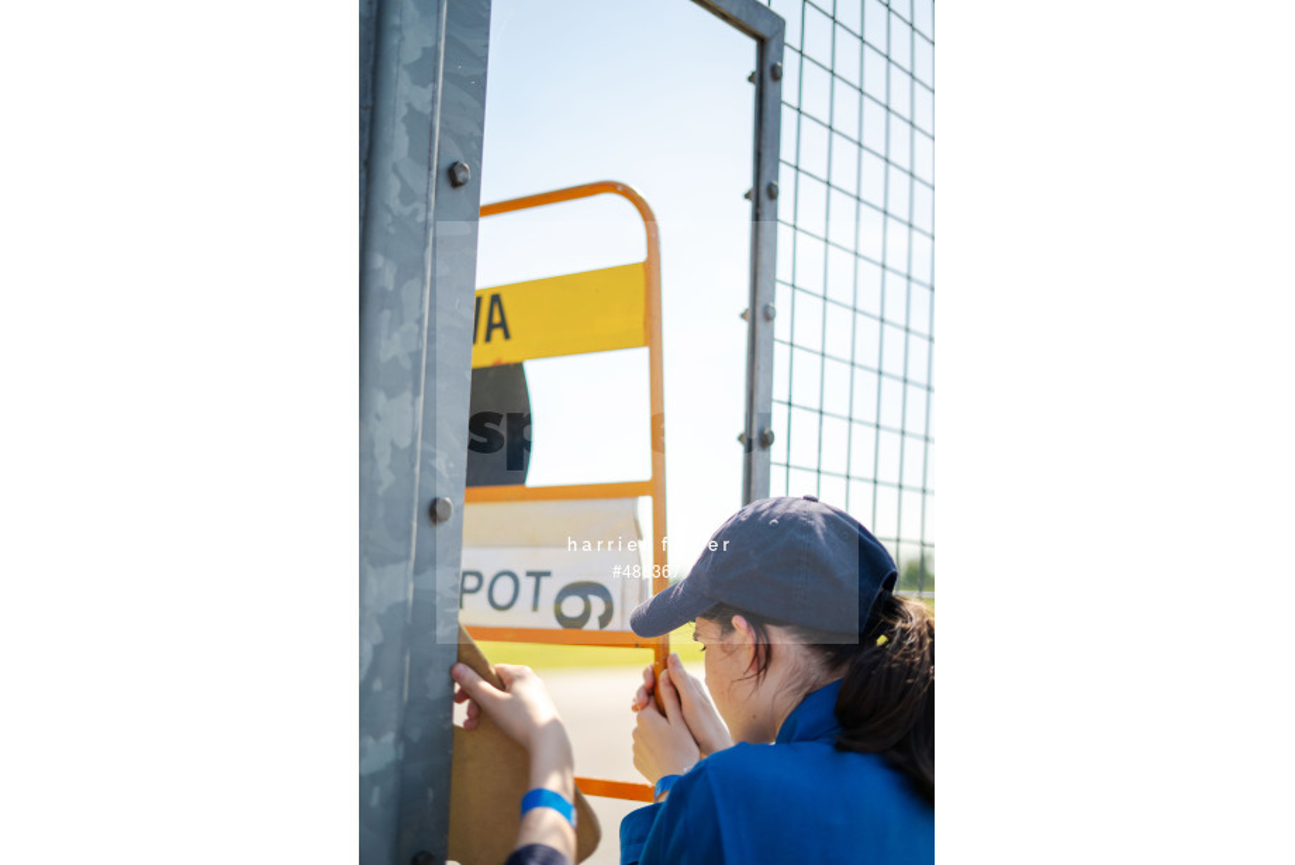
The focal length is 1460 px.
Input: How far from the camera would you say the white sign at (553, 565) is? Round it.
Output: 2.3 m.
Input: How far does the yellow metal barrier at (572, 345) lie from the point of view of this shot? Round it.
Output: 2.4 m.
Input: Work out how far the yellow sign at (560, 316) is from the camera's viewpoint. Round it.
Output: 2.4 m.
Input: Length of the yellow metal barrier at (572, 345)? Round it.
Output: 1.0 m.
